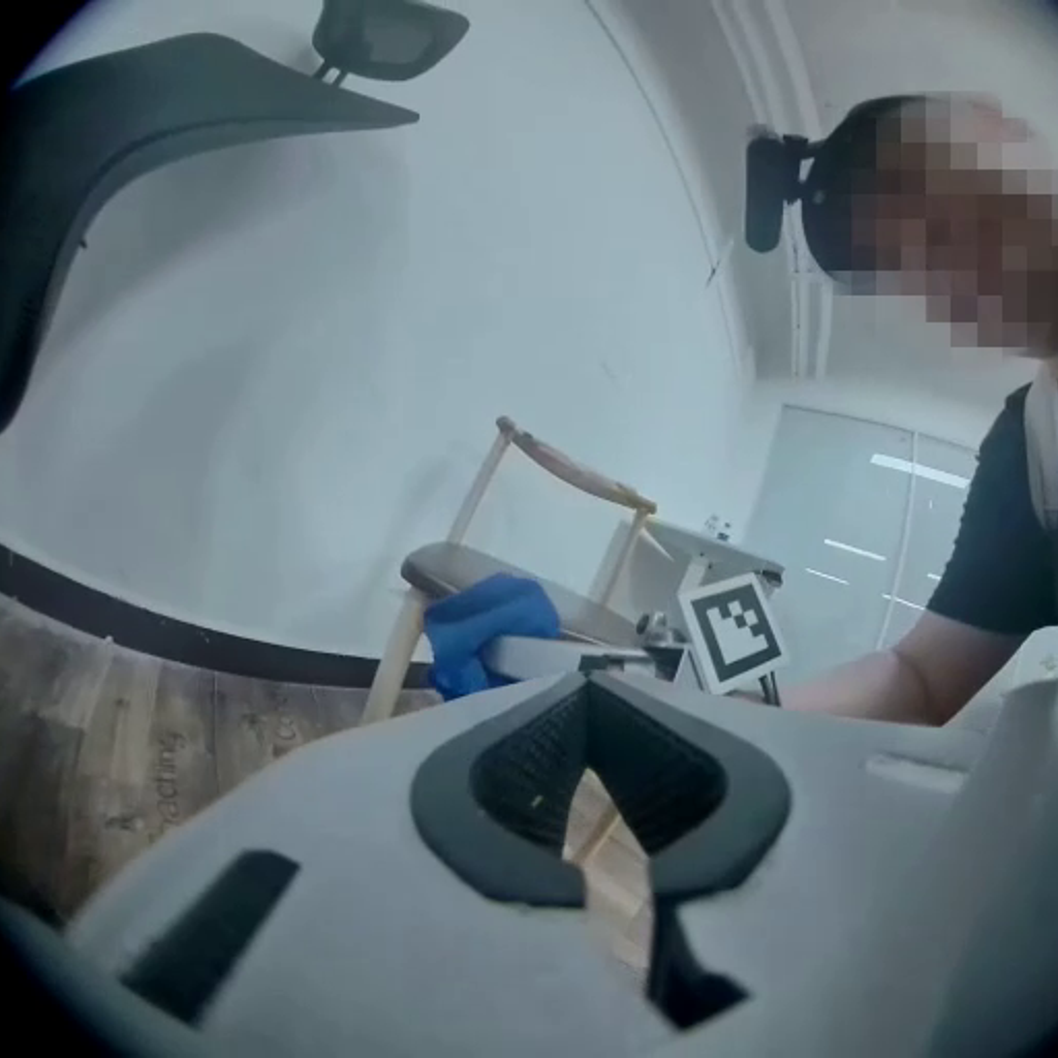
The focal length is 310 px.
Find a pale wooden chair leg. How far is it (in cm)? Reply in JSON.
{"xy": [399, 647], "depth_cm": 26.5}
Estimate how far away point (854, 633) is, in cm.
151.4
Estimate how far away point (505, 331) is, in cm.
64.5
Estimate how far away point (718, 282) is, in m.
1.411
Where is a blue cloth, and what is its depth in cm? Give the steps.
Pixel: (501, 604)
Edges: (434, 660), (550, 604)
Apparent span = sqrt((550 - 434)**2 + (660 - 604)**2) = 129 px
Real span ~ 8.3 cm
Depth = focal length * real span / apparent span = 310 * 8.3 / 129 = 19.9 cm
